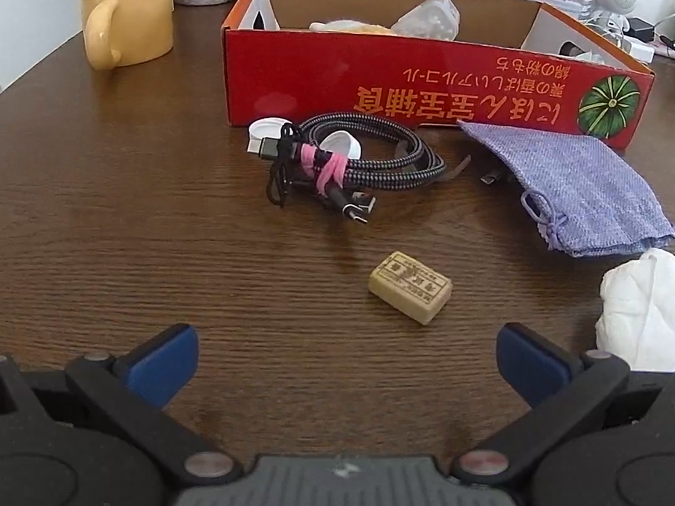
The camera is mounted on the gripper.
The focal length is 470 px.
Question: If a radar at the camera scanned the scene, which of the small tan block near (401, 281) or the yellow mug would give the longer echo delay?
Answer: the yellow mug

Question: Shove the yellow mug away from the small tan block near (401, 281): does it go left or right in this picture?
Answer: left

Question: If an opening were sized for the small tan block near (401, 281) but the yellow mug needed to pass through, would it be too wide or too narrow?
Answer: too narrow

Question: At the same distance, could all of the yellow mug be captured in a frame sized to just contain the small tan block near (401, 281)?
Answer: no

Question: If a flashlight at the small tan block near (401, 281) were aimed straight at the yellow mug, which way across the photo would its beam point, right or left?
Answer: left

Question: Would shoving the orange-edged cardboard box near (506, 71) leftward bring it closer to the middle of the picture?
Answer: yes

